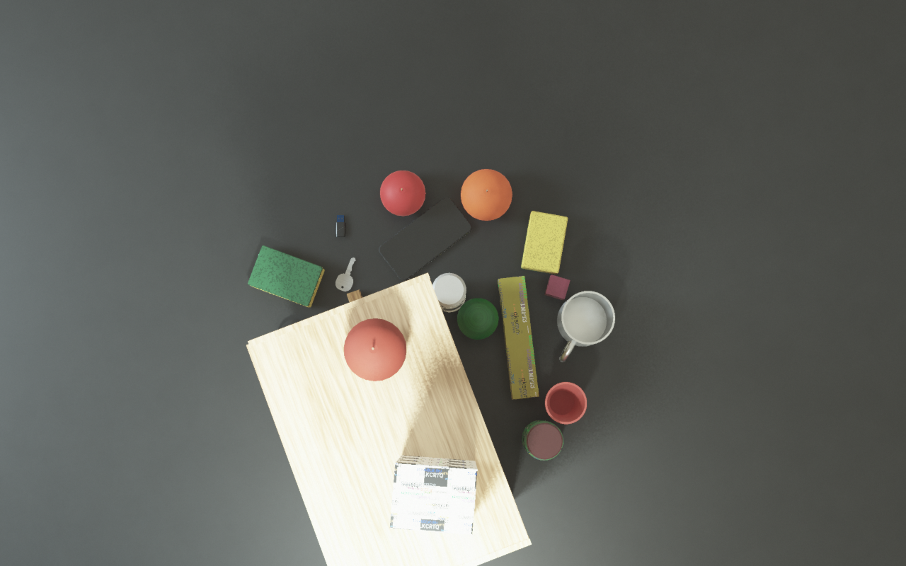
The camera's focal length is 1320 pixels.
the block located at (557,287) depth estimate ... 2.13m.
the mug located at (585,320) camera depth ... 2.15m.
measured depth of the sponge located at (544,243) ... 2.13m.
measured depth of the can located at (449,291) ... 2.02m.
more distant: the spot at (425,11) or the spot at (518,528) ... The spot at (425,11).
distance between the block located at (557,287) and the can located at (449,291) ... 0.20m.
